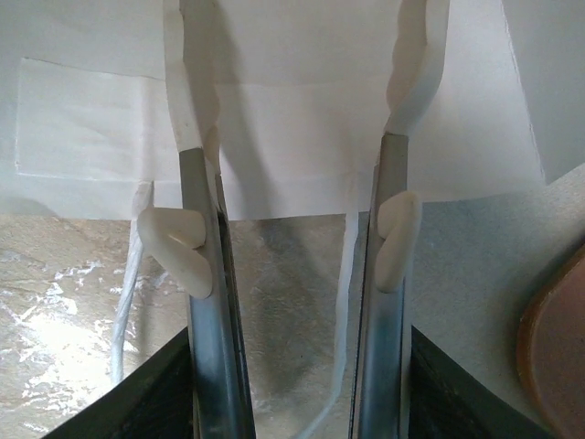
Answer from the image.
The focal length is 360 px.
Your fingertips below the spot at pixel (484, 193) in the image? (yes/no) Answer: Yes.
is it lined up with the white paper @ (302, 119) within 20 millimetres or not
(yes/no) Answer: No.
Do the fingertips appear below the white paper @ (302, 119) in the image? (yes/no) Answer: Yes.
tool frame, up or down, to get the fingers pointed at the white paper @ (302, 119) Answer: Up.
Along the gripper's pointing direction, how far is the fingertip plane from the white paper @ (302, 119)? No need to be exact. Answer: 8 centimetres.
